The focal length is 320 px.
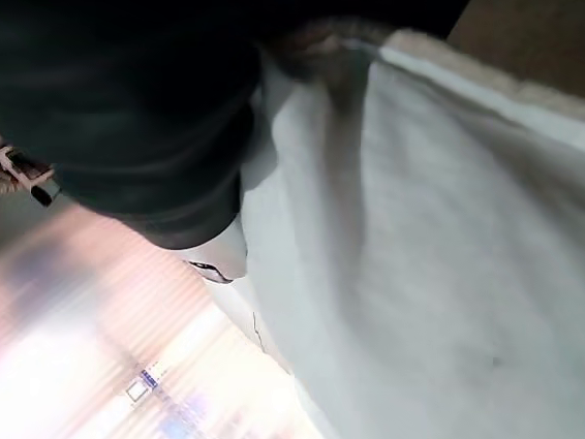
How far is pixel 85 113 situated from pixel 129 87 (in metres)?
0.014

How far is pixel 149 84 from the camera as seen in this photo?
0.082m

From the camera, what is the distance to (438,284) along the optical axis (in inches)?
3.57

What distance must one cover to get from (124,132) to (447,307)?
0.098m

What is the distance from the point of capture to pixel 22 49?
6.9 centimetres

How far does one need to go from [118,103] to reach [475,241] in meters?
0.099

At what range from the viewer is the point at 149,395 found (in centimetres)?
153.6

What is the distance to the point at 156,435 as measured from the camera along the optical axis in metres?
1.425

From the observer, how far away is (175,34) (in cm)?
8.0

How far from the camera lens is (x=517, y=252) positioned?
0.087 m

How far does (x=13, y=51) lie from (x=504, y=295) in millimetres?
126

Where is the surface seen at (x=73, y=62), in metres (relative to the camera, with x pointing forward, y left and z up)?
(0.073, 0.048, 0.034)

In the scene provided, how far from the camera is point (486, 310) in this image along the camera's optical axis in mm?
86

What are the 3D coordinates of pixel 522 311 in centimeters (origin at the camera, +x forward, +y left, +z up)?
(8.5, -5.8, -2.4)

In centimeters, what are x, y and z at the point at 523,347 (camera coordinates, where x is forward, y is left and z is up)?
(9.3, -6.5, -3.6)

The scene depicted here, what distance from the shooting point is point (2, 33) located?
2.81 inches
